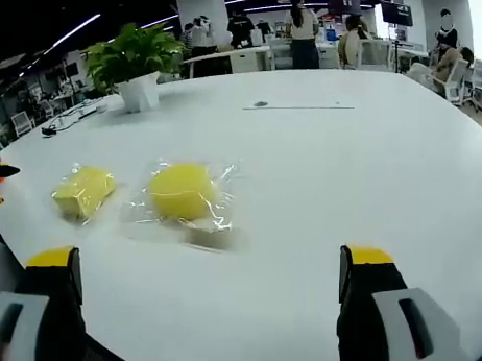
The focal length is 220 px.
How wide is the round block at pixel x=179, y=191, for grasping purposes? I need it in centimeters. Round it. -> About 8 cm, judging by the image.
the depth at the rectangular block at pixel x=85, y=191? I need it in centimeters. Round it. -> Maybe 29 cm.
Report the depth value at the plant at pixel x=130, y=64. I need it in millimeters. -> The camera is 681 mm from the plant at pixel x=130, y=64.
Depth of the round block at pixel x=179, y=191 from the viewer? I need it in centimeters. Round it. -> Roughly 24 cm.
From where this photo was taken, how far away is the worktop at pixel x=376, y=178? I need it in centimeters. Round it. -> 23 cm, roughly.
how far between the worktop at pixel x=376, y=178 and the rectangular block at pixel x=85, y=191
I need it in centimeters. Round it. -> About 42 cm.
